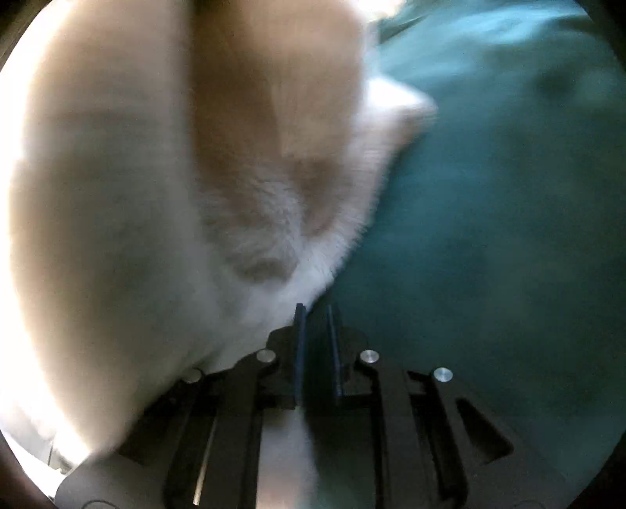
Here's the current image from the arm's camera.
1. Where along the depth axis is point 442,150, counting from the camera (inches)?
4.2 inches.
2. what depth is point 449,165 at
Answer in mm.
103 millimeters.
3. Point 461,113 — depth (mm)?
100 millimeters.
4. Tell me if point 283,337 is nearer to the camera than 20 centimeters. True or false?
True.
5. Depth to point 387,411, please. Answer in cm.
5.3 centimeters.
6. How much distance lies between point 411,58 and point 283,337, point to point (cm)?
23.5 centimeters.
